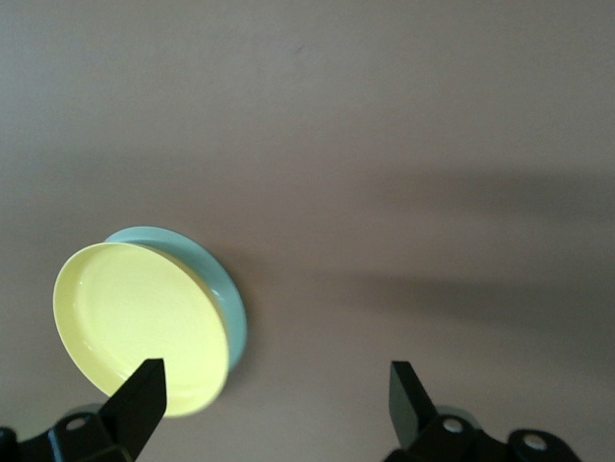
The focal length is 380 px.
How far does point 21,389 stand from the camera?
0.474m

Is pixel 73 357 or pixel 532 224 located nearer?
pixel 532 224

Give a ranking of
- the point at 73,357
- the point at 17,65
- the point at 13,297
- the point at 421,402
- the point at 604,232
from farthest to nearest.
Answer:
1. the point at 13,297
2. the point at 73,357
3. the point at 17,65
4. the point at 604,232
5. the point at 421,402

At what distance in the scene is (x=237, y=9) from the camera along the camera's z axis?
0.278 m

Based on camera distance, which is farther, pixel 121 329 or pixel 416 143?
pixel 121 329

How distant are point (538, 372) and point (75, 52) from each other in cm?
46.5

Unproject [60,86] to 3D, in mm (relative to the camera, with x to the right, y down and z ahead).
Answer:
(-218, -128, 334)

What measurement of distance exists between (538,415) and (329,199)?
24.9 cm

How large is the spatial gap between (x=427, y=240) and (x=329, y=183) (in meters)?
0.088

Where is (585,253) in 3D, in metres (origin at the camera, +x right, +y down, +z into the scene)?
(0.197, 0.016, 0.267)

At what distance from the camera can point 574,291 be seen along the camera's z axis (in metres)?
0.276

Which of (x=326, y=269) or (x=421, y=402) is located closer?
(x=421, y=402)

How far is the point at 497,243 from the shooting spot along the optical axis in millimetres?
280

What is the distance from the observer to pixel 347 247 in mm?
310

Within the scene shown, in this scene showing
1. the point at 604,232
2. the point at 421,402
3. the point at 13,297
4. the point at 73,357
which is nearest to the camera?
the point at 421,402

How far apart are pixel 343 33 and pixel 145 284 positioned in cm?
27.0

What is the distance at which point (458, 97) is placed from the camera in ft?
0.848

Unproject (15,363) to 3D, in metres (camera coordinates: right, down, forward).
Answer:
(-0.358, 0.162, 0.462)

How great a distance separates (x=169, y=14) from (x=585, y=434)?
470 mm

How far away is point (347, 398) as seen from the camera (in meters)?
0.355

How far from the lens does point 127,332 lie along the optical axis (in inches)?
14.74

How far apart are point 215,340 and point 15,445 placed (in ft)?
0.811

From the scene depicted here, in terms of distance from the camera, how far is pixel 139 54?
307mm
